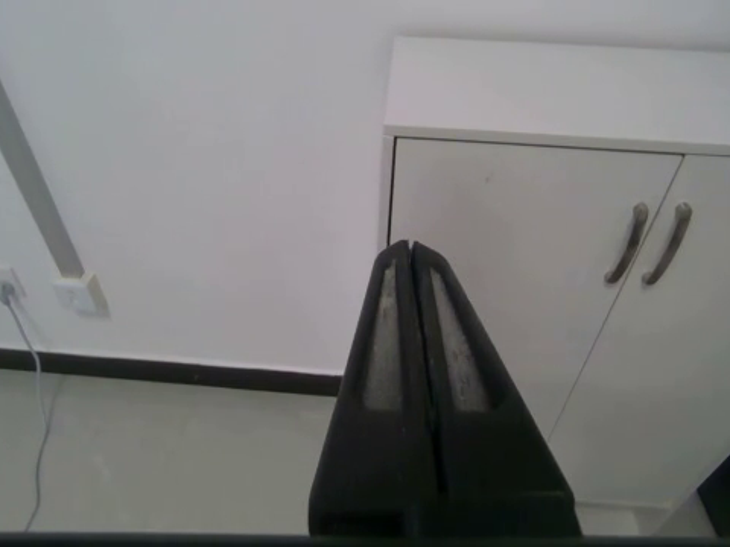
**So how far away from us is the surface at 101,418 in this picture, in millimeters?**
Approximately 1021 millimetres.

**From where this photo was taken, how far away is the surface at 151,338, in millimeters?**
It's roughly 1003 millimetres from the lens.

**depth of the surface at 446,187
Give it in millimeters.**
Its depth is about 427 millimetres.

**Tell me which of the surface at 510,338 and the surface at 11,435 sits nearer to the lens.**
The surface at 510,338, it seems.

